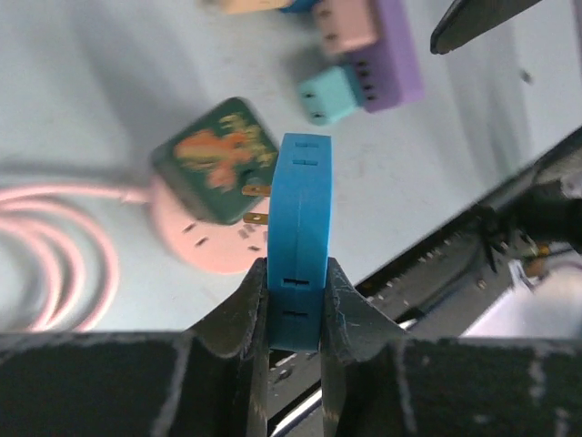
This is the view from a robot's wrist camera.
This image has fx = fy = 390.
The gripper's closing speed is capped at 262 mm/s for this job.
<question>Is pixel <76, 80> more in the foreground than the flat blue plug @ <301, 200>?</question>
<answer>no</answer>
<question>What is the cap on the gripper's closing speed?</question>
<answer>262 mm/s.</answer>
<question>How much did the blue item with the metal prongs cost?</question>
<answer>Can't tell from the photo.</answer>
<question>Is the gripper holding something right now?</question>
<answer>Yes, a blue item.</answer>
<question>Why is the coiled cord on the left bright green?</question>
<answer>The coiled cord on the left is actually pink, not green.</answer>
